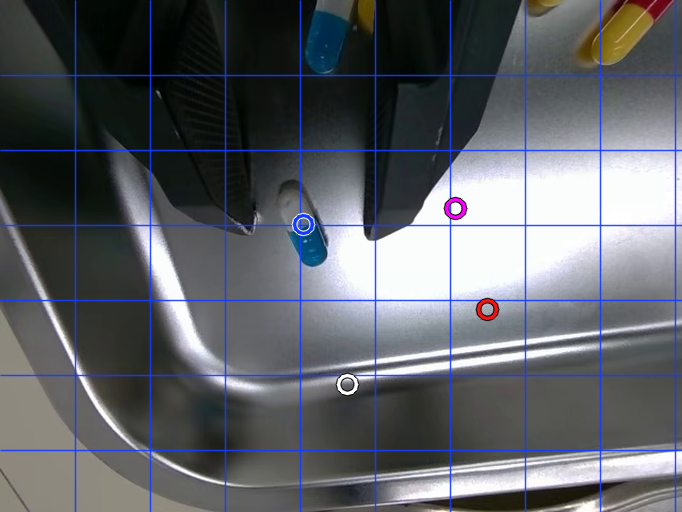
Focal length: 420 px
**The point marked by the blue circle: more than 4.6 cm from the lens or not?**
yep

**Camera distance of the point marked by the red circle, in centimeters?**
~11.2 cm

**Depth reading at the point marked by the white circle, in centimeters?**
~11.7 cm

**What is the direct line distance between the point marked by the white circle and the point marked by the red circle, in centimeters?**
~4.4 cm

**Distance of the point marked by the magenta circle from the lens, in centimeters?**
~10.2 cm

